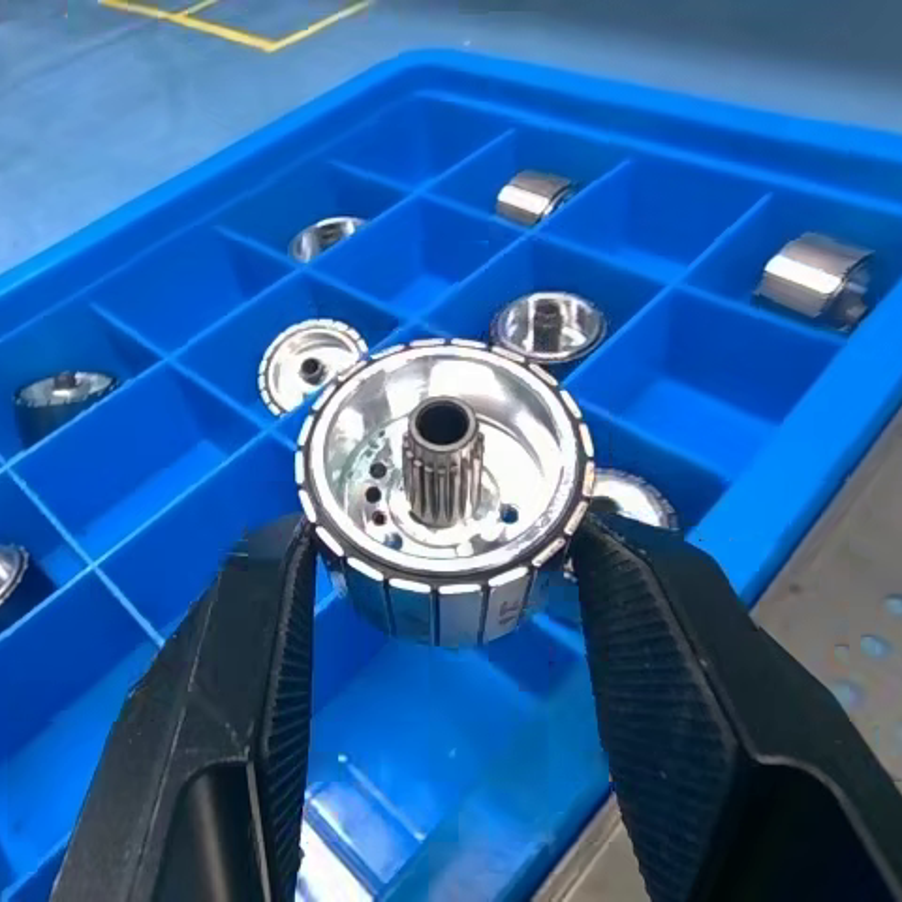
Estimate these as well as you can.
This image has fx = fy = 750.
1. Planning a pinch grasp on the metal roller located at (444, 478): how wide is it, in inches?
about 1.5 inches
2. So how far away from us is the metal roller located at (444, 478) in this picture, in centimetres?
about 9.7 centimetres
